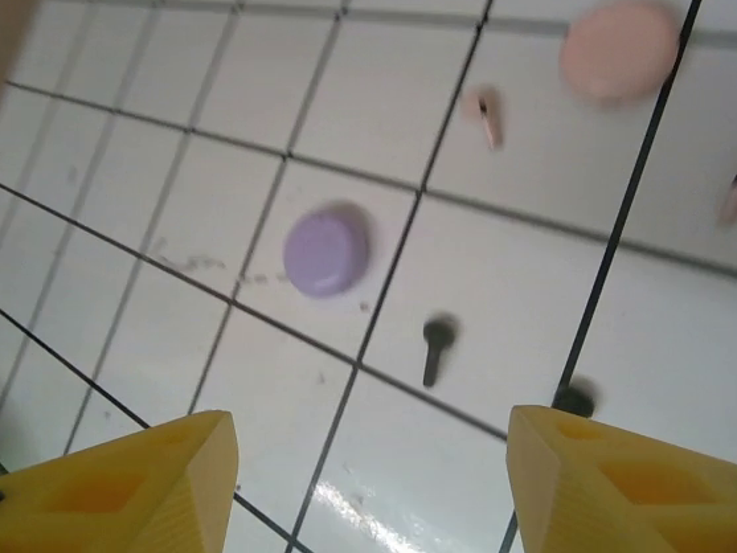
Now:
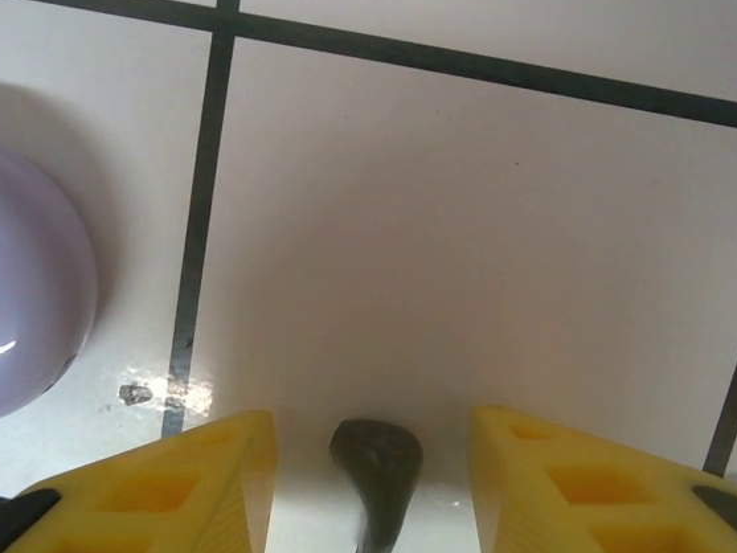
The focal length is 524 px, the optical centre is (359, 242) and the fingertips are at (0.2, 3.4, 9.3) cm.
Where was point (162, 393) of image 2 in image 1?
[372, 310]
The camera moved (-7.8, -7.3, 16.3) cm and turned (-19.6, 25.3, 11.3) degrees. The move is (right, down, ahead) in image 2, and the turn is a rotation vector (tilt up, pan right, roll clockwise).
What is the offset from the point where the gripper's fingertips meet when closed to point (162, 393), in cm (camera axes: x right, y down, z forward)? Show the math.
In image 1: (372, 310)
Lens distortion: small
With the camera's turn undone = (372, 310) rotated by (19.6, -25.3, -11.3) degrees = (120, 146)
Shift in y = 146 - 393 = -247 px
Pixels from centre = 146 - 242 = -96 px
Depth = (focal length * move down - pixels from centre * move ahead) / shift = (524 * (-7.3) - (-96) * 16.3) / (-247) = (-3825.2 - (-1564.8)) / (-247) = -2260.4 / (-247) = 9.2 cm
Right of the camera = (x - centre x) * depth / focal length = (162 - 359) * 9.2 / 524 = -3.5 cm
Down from the camera = (y - centre y) * depth / focal length = (393 - 242) * 9.2 / 524 = 2.7 cm
From the fingertips = (right, down, depth) - fingertips = (-3.5, 2.7, 9.2) - (0.2, 3.4, 9.3) = (-3.7, -0.7, -0.1) cm
If I closed now, would that point be between the fingertips? maybe
